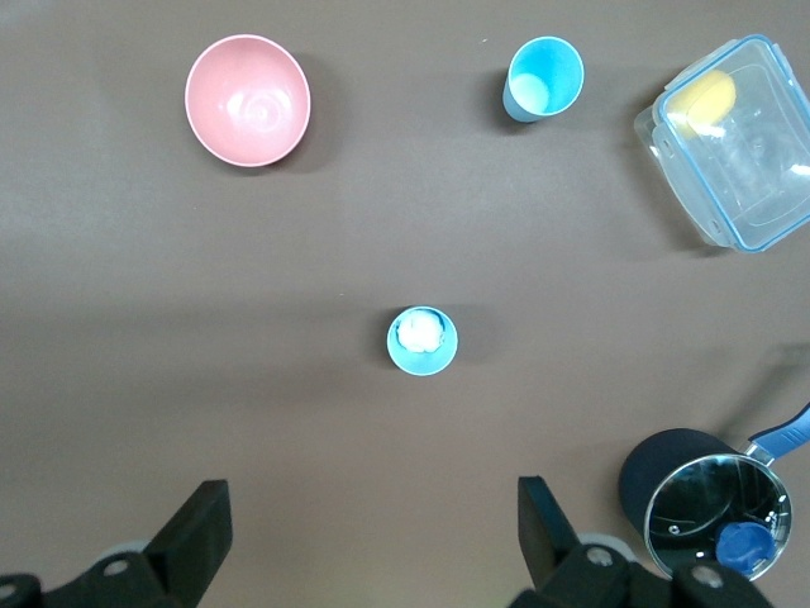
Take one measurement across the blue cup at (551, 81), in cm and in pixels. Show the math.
Real size ≈ 8.1 cm
Edges: (508, 72), (581, 88)
Size in pixels = √((581 − 508)² + (88 − 72)²) = 75 px
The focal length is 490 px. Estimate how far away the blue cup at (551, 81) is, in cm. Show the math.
Depth = focal length × real size ÷ size in pixels = 490 × 8.1 ÷ 75 = 52.9 cm
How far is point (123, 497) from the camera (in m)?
0.646
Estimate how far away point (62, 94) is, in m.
0.568
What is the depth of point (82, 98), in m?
0.568
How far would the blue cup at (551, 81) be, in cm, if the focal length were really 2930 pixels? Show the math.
Depth = focal length × real size ÷ size in pixels = 2930 × 8.1 ÷ 75 = 316.4 cm
